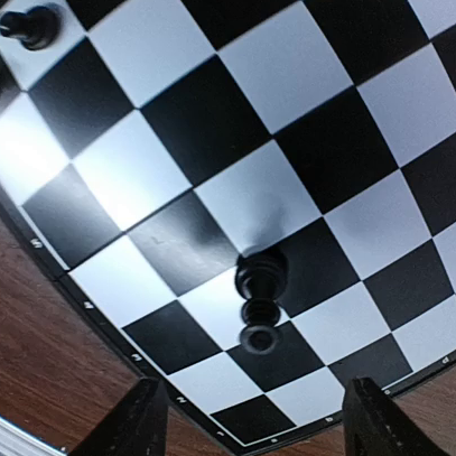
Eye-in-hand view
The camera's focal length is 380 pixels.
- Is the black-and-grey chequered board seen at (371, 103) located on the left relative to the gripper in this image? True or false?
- false
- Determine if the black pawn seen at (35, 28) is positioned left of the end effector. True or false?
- true
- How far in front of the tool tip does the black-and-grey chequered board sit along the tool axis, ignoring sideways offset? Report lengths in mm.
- 56mm
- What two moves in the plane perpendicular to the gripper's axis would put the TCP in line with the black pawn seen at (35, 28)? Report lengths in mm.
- 71mm to the left, then 96mm up
